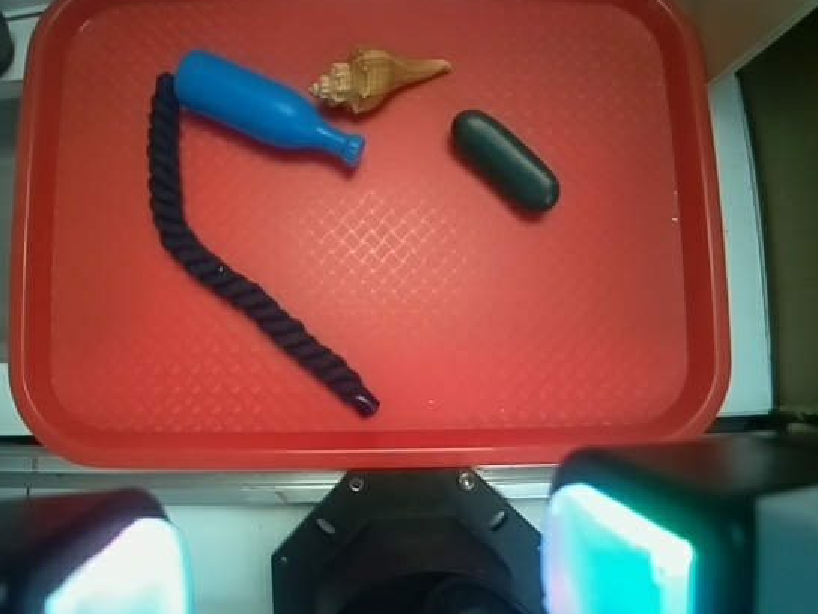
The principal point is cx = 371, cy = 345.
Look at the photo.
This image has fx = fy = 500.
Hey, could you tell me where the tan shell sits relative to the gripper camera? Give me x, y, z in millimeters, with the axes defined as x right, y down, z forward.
[1, -142, 262]
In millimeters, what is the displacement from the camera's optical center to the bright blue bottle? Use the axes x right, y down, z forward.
[-57, -122, 261]
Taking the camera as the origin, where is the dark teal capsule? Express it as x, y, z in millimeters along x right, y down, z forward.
[73, -102, 269]
